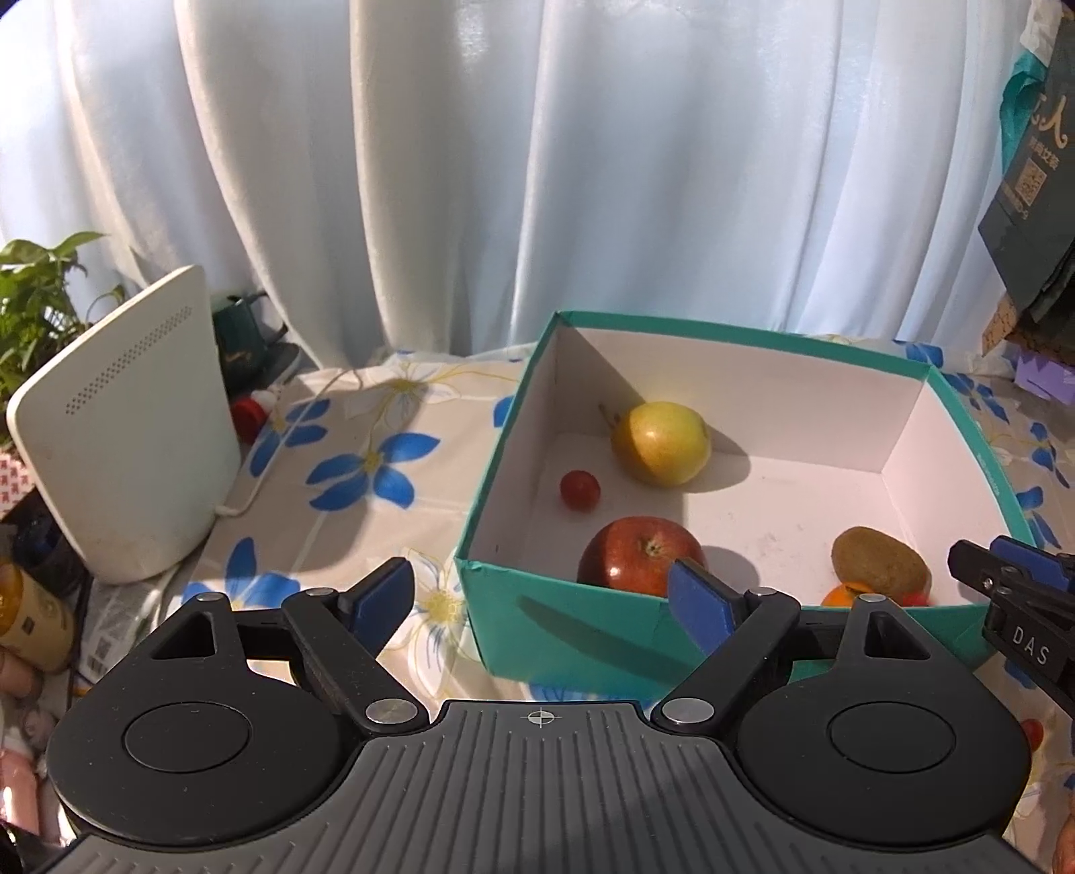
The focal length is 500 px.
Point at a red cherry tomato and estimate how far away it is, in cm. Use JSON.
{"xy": [580, 489], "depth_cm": 32.8}
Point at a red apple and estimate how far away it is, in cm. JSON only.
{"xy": [632, 553], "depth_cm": 24.1}
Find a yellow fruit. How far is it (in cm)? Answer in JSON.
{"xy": [662, 444], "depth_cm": 31.5}
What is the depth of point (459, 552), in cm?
18.4
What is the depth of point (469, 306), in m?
0.49
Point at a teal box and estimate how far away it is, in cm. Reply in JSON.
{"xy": [830, 438], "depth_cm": 34.1}
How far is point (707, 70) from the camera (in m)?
0.34
